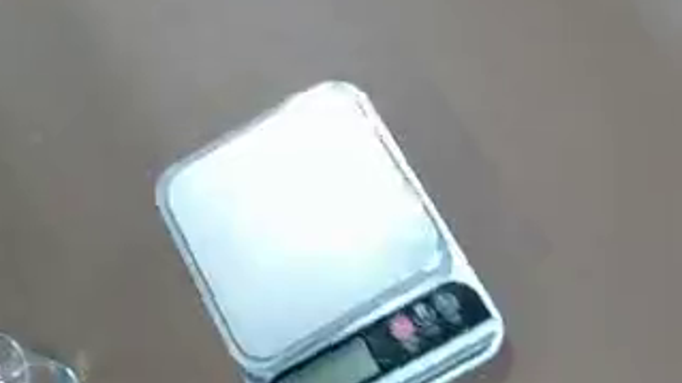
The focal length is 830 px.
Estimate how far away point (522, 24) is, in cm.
55.9
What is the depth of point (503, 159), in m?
0.53
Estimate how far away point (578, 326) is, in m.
0.48
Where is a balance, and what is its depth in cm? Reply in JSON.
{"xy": [347, 302], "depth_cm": 47.4}
